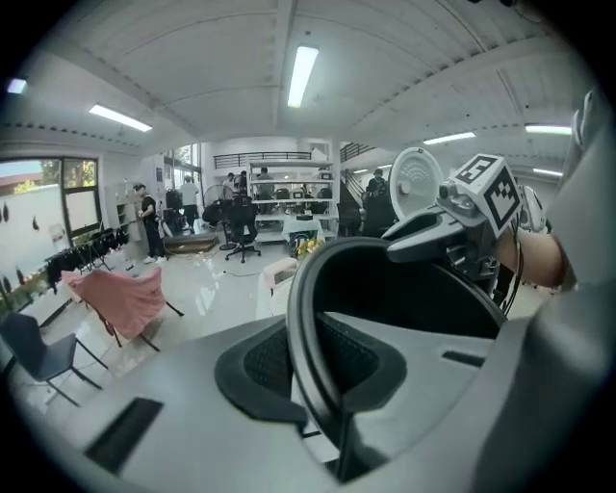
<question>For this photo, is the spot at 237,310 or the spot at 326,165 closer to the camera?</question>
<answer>the spot at 237,310</answer>
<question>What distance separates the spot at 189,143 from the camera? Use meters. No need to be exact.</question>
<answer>~2.6 m</answer>
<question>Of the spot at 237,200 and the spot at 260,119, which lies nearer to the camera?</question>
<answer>the spot at 237,200</answer>
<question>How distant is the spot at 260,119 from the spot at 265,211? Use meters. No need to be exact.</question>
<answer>~2.3 m</answer>
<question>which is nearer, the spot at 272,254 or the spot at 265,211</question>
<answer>the spot at 272,254</answer>
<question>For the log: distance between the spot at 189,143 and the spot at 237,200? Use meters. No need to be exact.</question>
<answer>~2.6 m</answer>
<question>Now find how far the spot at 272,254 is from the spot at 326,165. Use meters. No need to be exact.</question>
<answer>~2.5 m</answer>
